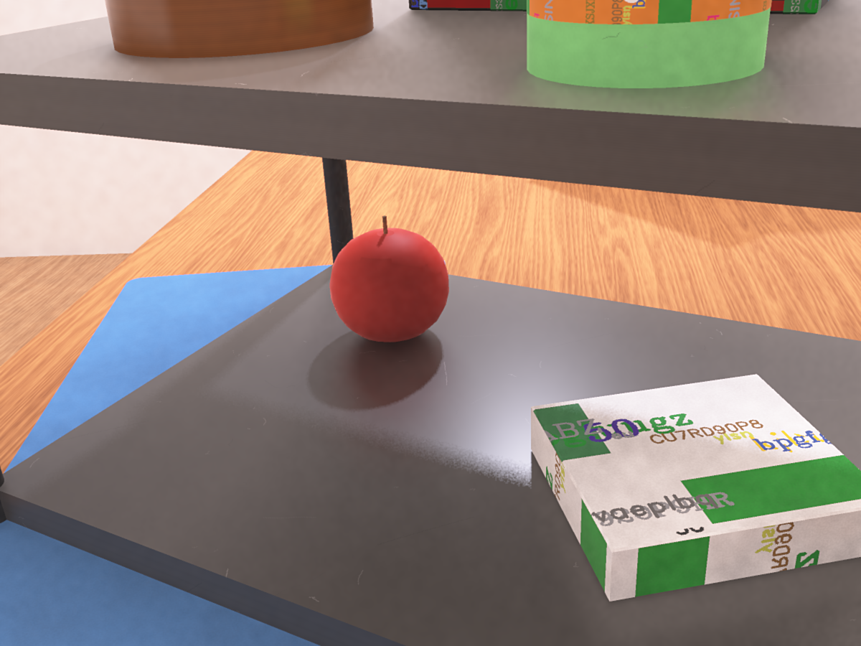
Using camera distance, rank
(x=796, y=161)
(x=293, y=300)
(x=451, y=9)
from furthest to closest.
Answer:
(x=293, y=300)
(x=451, y=9)
(x=796, y=161)

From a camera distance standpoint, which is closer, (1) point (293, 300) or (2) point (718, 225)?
(1) point (293, 300)

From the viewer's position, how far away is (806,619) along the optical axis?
1.016 ft

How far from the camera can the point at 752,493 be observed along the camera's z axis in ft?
1.10

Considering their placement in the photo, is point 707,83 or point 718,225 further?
point 718,225

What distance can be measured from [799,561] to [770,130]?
0.21 meters

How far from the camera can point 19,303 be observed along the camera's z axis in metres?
2.52

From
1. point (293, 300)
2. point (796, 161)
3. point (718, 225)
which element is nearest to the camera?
point (796, 161)

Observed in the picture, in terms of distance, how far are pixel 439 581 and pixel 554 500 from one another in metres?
0.07

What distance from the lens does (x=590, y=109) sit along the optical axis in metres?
0.20

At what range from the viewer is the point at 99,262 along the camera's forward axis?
2.79 m

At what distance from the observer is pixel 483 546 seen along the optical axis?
35.3cm

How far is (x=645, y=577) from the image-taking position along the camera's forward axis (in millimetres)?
319

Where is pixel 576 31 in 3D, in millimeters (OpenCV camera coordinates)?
(36, -72, 218)

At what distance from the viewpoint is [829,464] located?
349 millimetres

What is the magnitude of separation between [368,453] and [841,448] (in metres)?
0.22

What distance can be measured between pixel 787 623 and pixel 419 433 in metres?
0.18

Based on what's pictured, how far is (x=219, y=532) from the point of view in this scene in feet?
1.21

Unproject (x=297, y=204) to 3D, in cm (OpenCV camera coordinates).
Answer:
(-12.4, -11.0, 82.4)

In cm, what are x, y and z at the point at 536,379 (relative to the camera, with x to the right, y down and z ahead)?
(5.6, 3.0, 47.0)

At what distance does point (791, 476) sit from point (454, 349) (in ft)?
0.69

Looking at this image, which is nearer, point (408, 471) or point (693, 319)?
point (408, 471)

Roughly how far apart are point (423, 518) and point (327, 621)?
0.06 meters
